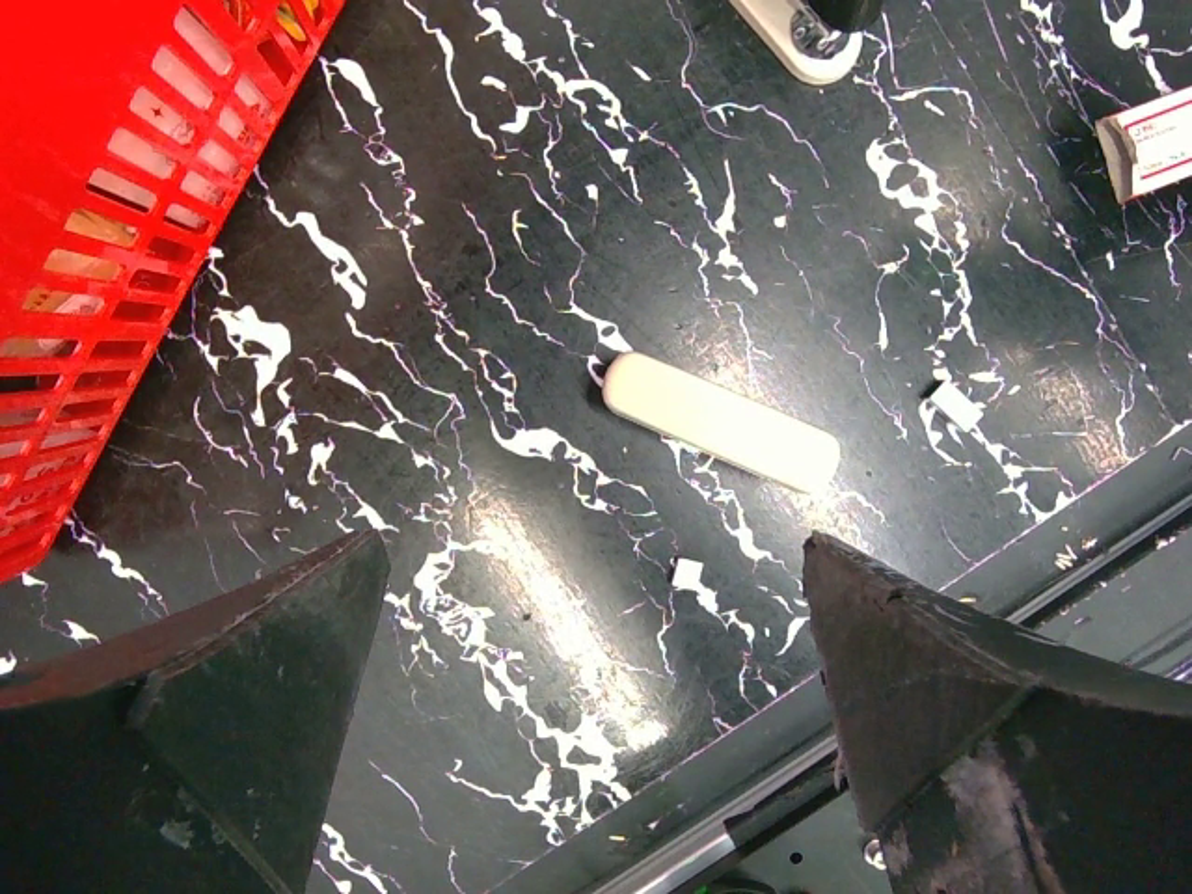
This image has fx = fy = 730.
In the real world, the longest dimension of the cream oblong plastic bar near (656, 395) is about 103 mm.
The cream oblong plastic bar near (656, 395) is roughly 26 mm across.
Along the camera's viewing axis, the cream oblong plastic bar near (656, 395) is 309 mm out.
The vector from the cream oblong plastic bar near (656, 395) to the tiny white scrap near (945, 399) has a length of 149 mm.
